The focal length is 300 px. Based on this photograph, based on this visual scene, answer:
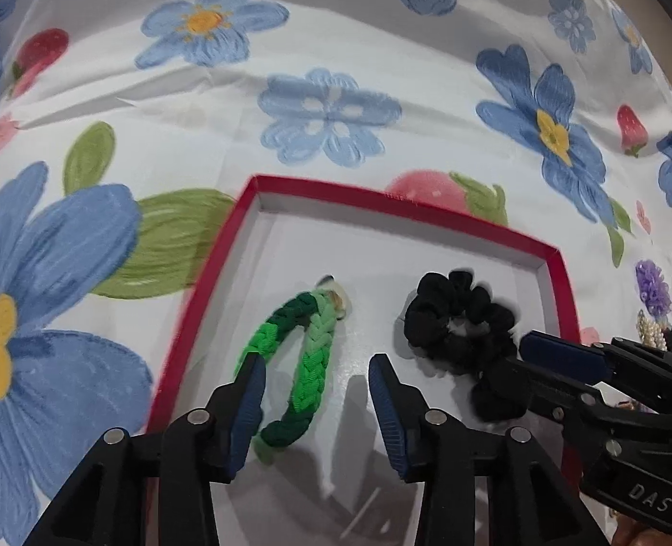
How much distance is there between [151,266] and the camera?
136mm

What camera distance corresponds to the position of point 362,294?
0.159 m

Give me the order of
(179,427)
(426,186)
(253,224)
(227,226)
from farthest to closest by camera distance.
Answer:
(426,186), (253,224), (227,226), (179,427)

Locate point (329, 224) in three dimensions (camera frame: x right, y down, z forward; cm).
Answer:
(-0.4, -2.9, 17.6)

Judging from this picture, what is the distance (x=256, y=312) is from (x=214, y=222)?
0.202 ft

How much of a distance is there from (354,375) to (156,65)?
0.289m

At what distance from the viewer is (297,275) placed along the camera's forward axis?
157mm

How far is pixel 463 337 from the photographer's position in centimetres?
13.7

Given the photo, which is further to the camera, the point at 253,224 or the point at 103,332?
the point at 253,224

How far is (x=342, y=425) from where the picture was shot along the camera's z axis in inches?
4.86

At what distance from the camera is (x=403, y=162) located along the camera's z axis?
8.00 inches

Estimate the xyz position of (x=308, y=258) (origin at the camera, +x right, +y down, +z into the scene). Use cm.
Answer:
(-1.5, -0.8, 16.3)

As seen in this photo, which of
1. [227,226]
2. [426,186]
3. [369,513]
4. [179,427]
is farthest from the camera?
[426,186]

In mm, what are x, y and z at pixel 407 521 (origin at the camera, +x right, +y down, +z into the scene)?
(36, 116, 100)

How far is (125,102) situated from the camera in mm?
171

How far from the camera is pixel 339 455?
11.6 cm

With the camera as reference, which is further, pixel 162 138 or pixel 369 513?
pixel 162 138

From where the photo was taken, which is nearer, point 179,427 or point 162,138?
point 179,427

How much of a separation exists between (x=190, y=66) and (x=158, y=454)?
0.268m

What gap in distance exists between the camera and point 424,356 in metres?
0.146

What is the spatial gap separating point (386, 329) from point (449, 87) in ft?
0.849

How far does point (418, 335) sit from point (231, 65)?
24.5cm
